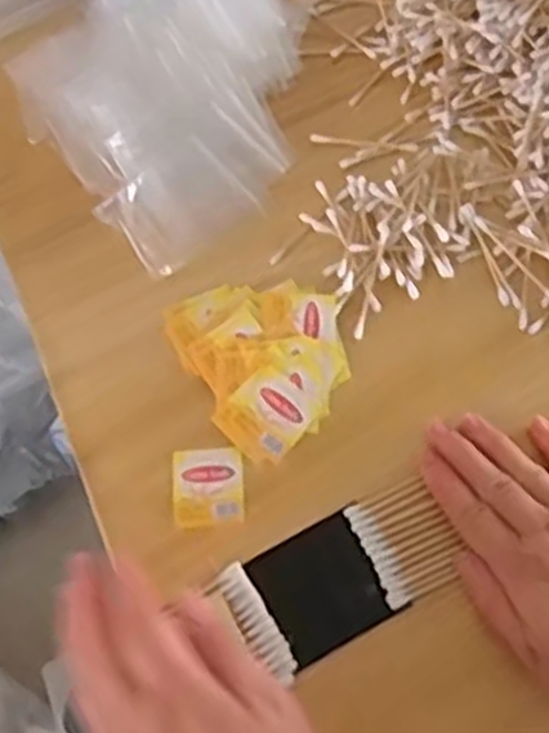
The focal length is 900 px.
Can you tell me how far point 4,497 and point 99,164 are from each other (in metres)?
0.527

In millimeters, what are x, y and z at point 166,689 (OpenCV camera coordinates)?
(-45, 134, 404)

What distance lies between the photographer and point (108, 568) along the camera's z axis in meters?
0.442

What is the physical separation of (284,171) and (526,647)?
0.318 m

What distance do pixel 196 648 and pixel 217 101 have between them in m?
0.350

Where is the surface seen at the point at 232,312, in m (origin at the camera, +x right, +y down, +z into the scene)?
(-0.025, -0.034, 0.552)

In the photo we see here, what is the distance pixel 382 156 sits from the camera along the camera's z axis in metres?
0.594

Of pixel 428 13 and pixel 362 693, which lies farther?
pixel 428 13

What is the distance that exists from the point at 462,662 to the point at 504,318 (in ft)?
0.652

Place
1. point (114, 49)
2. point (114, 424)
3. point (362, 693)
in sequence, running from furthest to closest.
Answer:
point (114, 49), point (114, 424), point (362, 693)

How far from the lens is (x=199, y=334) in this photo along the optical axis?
1.796 feet

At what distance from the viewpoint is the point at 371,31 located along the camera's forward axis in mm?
630

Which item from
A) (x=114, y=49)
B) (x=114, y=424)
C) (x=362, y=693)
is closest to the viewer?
(x=362, y=693)

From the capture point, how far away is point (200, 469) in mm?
526

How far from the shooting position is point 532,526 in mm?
484

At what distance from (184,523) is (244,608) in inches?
2.22

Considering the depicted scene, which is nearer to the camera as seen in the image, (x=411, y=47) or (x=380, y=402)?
(x=380, y=402)

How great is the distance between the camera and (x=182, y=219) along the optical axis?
1.891 feet

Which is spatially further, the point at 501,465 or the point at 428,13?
the point at 428,13

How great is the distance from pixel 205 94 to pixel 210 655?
1.172ft

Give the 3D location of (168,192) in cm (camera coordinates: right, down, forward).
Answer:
(-6.9, -11.4, 57.8)

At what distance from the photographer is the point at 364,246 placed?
56.1 centimetres

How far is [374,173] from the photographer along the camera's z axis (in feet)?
1.948
